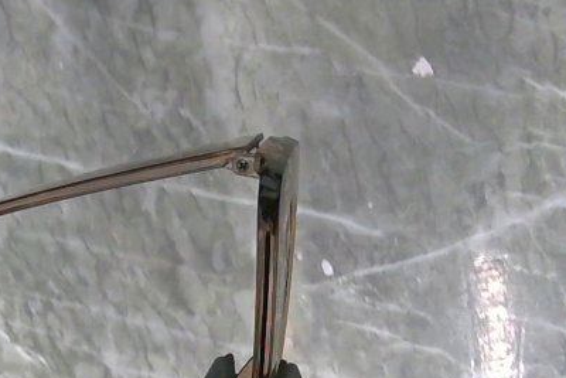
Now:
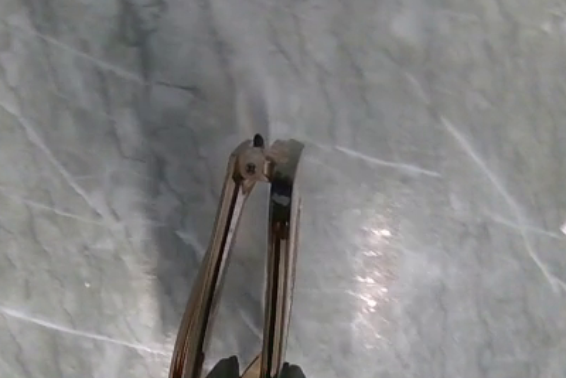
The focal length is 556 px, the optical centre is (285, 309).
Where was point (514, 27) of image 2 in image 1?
out of view
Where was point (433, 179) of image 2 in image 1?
[319, 53]
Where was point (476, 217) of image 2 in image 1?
[352, 72]
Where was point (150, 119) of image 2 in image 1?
[158, 49]
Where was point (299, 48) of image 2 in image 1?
out of view
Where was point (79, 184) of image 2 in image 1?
[126, 91]
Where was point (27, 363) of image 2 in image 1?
[105, 203]
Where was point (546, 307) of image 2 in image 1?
[418, 126]
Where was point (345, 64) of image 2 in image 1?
out of view
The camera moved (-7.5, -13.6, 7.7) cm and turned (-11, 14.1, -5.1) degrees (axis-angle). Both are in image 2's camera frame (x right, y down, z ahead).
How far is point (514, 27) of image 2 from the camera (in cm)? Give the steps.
Match in image 1: out of view, so can't triangulate
Depth by eye: about 14.7 cm
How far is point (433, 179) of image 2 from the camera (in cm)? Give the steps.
Match in image 1: (319, 53)
Lens distortion: small
Without the rotation = (319, 53) rotated by (11, -14.1, 5.1) degrees = (208, -97)
Disparity in y = -97 - 179 = -276 px
Pixels from centre = -97 - 309 = -406 px
Depth = (focal length * move down - pixels from centre * move ahead) / disparity = (556 * (-13.6) - (-406) * 7.7) / (-276) = (-7561.6 - (-3126.2)) / (-276) = -4435.4 / (-276) = 16.1 cm
